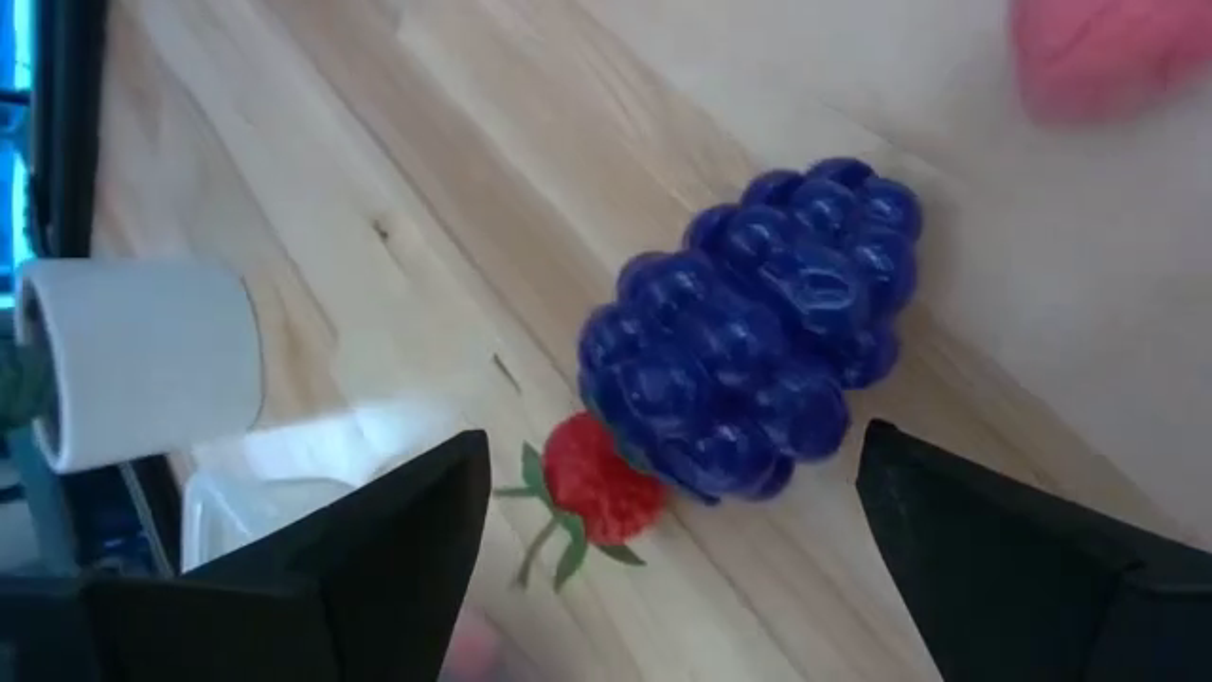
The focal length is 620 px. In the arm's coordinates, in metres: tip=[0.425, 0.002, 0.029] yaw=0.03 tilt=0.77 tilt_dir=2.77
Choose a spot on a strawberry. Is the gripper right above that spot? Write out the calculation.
Strawberry: pixel (603, 499)
Spot straight below the gripper: (669, 454)
Error right in the picture ≈ -0.022 m
Error up in the picture ≈ -0.014 m
Picture right, in the arm's axes = (cos(yaw), sin(yaw)) = (cos(0.03), sin(0.03)) = (1.000, 0.030)
Picture up, in the arm's axes = (-sin(yaw), cos(yaw)) = (-0.030, 1.000)
Move = error right × picture right + error up × picture up = -0.022 × (1.000, 0.030) + (-0.014) × (-0.030, 1.000) = (-0.022, -0.015) m
New position = tip + move = (0.425, 0.002) + (-0.022, -0.015) = (0.403, -0.013) m
Length of the move = √((-0.022)² + (-0.015)²) = 0.027 m
Lined up (within 0.02 m)? 0.027 ≥ 0.02, so no
